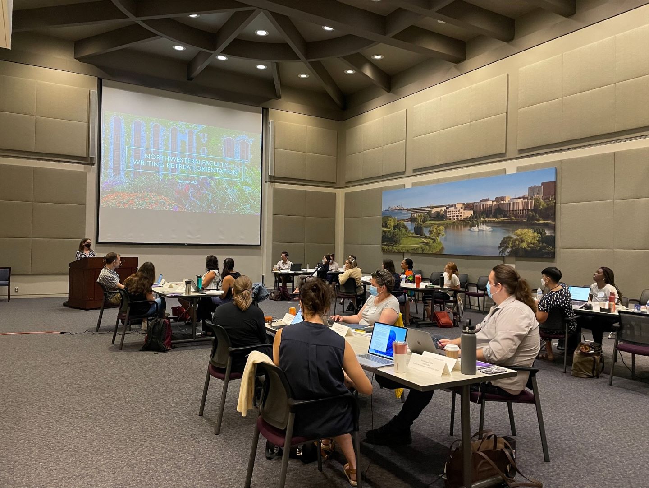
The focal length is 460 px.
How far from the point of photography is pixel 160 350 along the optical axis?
596 cm

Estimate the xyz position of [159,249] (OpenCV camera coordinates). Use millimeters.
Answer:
(-4356, 155, 12164)

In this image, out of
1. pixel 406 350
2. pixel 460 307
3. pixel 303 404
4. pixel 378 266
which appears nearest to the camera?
pixel 303 404

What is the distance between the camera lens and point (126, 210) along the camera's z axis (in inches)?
460

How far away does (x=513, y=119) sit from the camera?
9.62m

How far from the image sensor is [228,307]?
146 inches

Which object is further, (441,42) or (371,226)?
(371,226)

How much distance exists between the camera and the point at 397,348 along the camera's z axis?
8.52 ft

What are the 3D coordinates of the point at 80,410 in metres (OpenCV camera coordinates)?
(-2.02, 1.37, 3.80)

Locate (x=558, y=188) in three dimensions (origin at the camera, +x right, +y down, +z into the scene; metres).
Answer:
(4.48, -1.05, 8.80)

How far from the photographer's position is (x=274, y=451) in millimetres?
3041

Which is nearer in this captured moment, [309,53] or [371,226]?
[309,53]

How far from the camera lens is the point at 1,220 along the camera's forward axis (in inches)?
411

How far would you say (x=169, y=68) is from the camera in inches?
482

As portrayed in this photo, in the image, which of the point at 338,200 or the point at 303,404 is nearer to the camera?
the point at 303,404

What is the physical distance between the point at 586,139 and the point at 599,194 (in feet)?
3.48

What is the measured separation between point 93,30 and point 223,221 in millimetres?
5486

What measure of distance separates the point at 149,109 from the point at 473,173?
8341 millimetres

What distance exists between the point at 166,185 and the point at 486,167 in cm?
806

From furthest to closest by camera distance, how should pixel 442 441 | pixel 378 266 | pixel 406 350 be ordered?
pixel 378 266
pixel 442 441
pixel 406 350

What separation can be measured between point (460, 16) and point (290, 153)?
6.42m

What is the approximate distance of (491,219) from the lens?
396 inches

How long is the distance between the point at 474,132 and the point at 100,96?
9.08m
